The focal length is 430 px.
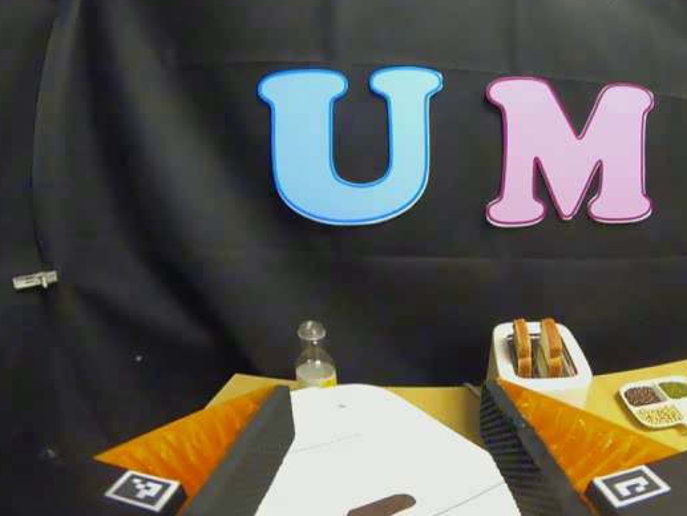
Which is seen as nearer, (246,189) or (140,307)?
(246,189)

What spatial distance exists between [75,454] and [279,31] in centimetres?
111.8

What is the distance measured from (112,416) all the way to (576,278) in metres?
1.06

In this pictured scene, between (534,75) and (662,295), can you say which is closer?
(534,75)

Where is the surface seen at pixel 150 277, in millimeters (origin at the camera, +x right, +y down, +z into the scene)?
(-383, 55, 790)

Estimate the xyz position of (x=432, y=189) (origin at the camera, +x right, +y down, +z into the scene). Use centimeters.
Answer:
(15.3, -13.2, 71.1)

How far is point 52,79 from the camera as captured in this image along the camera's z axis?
0.67m

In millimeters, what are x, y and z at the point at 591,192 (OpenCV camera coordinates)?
(463, -125, 689)

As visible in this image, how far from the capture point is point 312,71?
673mm

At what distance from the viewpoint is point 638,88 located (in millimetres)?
622

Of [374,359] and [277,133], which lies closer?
[277,133]

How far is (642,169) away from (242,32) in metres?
0.83

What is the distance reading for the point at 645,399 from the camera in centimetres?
55.7

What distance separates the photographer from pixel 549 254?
72.1 cm

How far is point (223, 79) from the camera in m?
0.69

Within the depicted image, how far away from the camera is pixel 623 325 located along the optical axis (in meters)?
0.74

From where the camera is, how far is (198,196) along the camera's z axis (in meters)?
0.74

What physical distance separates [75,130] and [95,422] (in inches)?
29.55

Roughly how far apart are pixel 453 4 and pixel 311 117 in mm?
361

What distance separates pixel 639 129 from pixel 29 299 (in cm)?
127.0

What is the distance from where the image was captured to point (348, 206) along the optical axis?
72.7cm
